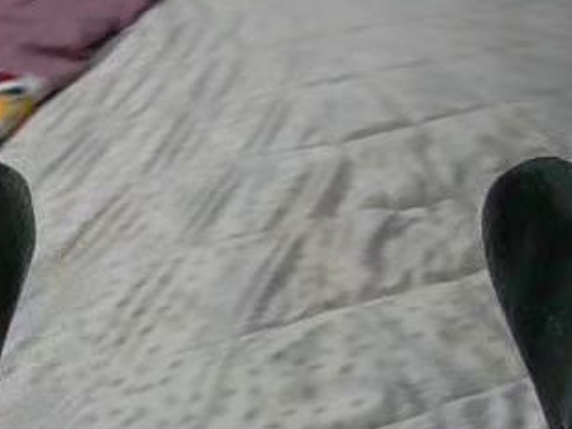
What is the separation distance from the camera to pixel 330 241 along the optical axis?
61.9cm

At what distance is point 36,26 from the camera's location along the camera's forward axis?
80.6 centimetres

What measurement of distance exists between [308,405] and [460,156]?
12.74 inches

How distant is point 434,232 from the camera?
0.640 metres

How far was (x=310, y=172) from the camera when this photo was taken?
26.94 inches

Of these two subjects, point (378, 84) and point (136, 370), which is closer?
point (136, 370)

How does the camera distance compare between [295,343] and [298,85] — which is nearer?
[295,343]

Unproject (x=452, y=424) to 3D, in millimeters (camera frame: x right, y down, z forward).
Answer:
(105, 134, 502)

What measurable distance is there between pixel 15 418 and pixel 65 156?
0.275 metres

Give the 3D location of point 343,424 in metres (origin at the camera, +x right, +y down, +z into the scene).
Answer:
(0.035, 0.133, 0.493)

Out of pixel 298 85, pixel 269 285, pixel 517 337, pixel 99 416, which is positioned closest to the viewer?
pixel 517 337

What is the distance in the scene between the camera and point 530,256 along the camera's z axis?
94mm

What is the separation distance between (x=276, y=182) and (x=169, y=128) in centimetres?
12.7

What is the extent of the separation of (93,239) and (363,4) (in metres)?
0.523

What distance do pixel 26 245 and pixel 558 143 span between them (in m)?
0.722

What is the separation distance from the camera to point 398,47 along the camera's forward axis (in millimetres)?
876

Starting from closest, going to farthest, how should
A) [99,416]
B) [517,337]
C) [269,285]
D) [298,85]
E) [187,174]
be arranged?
[517,337], [99,416], [269,285], [187,174], [298,85]

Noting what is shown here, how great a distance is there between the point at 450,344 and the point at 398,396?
0.063 m

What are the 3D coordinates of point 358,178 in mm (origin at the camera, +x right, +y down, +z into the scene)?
(64, -33, 686)

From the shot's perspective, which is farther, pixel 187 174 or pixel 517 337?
pixel 187 174

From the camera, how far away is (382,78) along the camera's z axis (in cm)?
81.9

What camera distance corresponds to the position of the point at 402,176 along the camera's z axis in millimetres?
692

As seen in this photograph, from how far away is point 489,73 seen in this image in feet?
2.783
